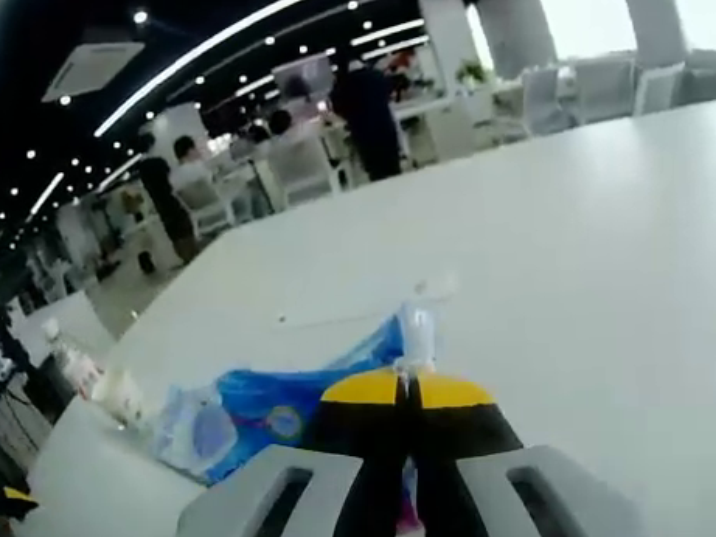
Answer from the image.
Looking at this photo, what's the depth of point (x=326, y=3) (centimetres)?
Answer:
approx. 365.0 centimetres
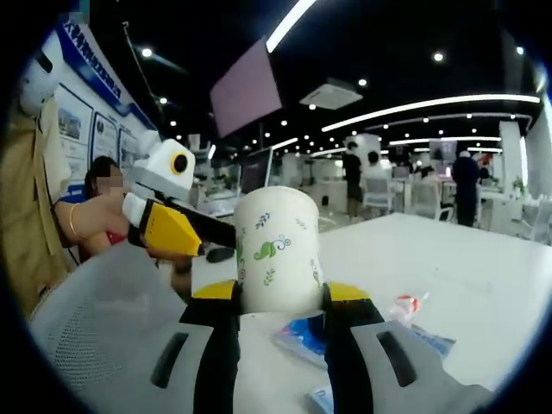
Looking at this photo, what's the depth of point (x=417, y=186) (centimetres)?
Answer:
approx. 203.2 centimetres
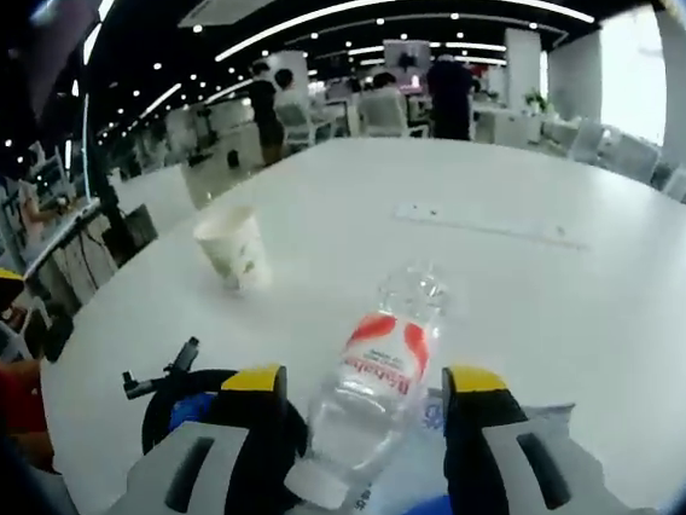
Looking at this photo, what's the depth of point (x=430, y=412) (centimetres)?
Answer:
approx. 12.9 centimetres
